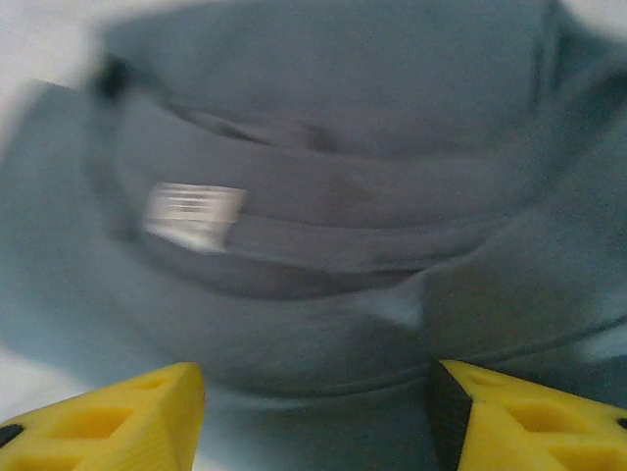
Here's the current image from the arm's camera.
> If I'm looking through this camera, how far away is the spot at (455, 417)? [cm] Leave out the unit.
7.7
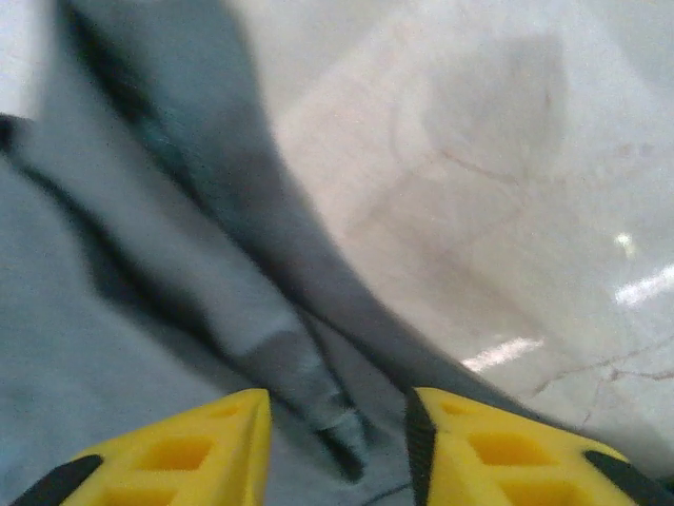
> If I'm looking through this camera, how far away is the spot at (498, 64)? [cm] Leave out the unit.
9.1
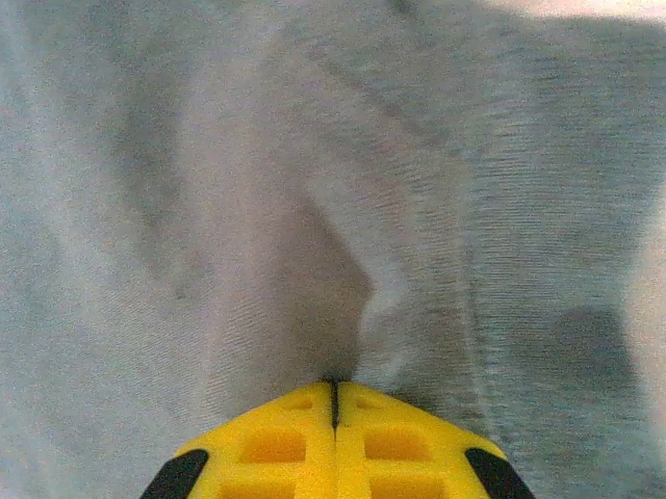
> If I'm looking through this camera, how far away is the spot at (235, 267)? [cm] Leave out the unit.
10.1
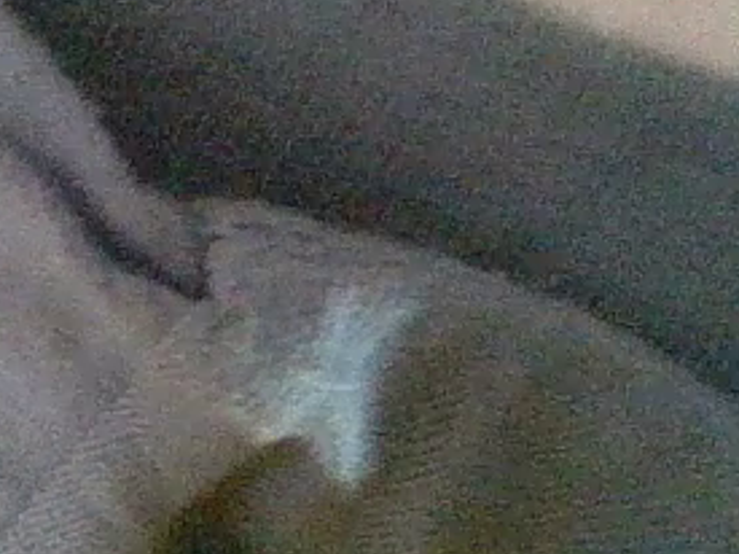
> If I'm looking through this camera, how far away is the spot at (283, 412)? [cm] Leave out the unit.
7.4
